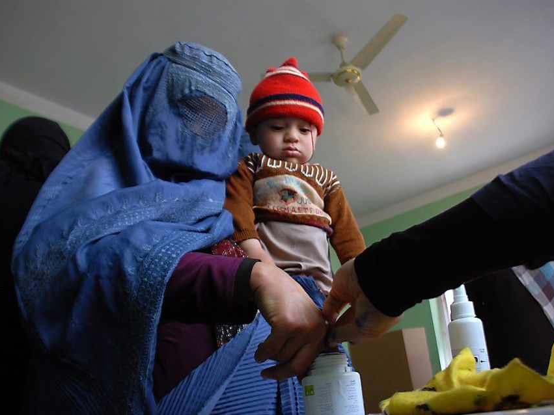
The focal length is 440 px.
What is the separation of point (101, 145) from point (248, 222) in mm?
333

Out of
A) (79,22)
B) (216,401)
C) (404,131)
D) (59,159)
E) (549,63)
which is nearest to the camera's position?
(216,401)

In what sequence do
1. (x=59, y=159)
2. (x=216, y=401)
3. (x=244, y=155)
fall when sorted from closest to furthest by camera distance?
(x=216, y=401) < (x=59, y=159) < (x=244, y=155)

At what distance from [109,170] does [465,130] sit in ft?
13.2

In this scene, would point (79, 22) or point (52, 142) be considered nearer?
point (52, 142)

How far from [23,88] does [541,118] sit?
4.43 meters

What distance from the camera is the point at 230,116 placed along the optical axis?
0.96 m

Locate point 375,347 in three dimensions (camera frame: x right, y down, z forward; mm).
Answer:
(461, 653, 2062)

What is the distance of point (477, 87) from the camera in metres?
3.59

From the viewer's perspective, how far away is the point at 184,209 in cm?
75

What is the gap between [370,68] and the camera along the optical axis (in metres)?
3.25

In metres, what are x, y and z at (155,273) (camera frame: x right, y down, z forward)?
(-0.16, 0.09, 0.58)

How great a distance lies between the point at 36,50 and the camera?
2.87 m

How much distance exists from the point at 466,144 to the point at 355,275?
4.26 m

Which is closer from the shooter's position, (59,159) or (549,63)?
(59,159)

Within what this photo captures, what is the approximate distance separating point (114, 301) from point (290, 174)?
24.2 inches

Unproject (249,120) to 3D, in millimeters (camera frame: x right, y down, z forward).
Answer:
(-82, -253, 1265)

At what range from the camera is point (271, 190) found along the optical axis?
41.5 inches

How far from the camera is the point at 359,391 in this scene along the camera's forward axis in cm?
62

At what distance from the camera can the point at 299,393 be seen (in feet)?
2.41

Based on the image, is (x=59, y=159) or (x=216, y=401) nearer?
(x=216, y=401)

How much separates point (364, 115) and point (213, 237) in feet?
10.6

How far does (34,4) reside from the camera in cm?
254
